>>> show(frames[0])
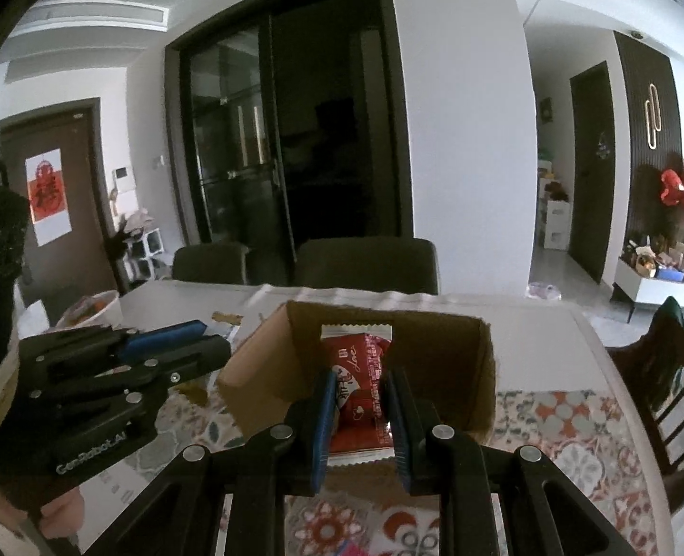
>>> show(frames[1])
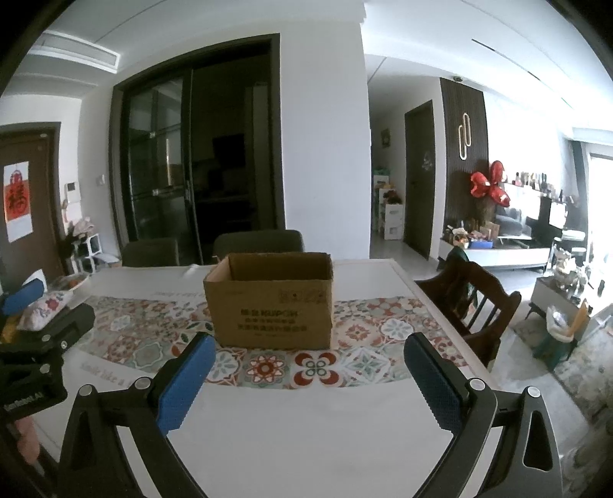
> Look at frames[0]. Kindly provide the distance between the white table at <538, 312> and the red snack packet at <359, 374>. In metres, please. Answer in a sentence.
The segment joining the white table at <538, 312> and the red snack packet at <359, 374> has a length of 0.56 m.
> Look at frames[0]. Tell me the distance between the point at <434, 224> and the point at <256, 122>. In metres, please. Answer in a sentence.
The segment joining the point at <434, 224> and the point at <256, 122> has a length of 1.16 m.
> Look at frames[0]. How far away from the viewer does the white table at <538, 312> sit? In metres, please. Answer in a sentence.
In camera coordinates, the white table at <538, 312> has a depth of 0.51 m.
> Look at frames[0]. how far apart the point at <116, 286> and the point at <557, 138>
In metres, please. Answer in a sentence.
The distance separating the point at <116, 286> and the point at <557, 138> is roughly 4.86 m.
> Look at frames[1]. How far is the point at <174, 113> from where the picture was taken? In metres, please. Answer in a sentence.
Seen from the camera, the point at <174, 113> lies at a depth of 1.35 m.
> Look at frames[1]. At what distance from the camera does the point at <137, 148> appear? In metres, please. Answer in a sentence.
The camera's distance to the point at <137, 148> comes out to 1.43 m.
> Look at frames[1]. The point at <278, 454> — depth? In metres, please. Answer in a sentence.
The range from the camera to the point at <278, 454> is 0.23 m.
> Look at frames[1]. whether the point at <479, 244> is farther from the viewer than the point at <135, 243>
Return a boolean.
true
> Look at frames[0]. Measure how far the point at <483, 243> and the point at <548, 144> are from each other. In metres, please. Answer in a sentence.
The direct distance between the point at <483, 243> and the point at <548, 144> works out to 3.08 m.
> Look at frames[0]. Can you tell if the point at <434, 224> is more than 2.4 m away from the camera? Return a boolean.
false
